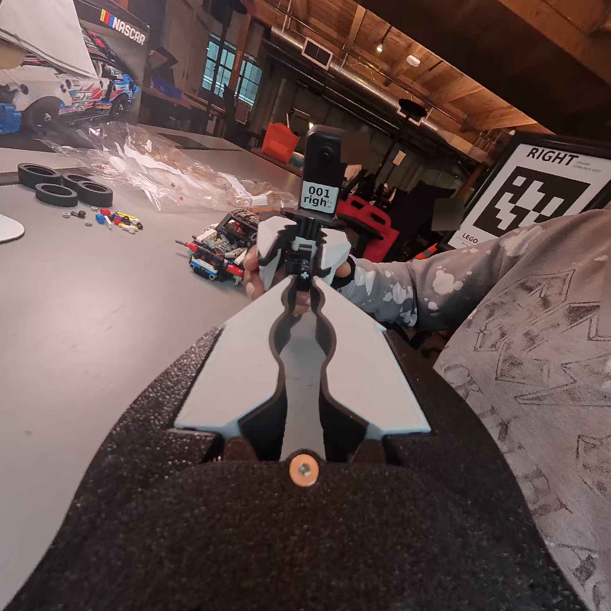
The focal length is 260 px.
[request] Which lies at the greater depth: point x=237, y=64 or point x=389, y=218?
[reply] Point x=237, y=64 is further away.
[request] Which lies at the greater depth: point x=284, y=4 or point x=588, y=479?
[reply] Point x=284, y=4 is further away.
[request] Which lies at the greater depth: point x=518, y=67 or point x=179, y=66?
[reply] Point x=179, y=66 is further away.
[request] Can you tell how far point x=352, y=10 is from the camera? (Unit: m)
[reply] About 4.39 m.
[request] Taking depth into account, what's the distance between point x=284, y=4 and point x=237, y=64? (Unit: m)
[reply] Around 1.45 m.
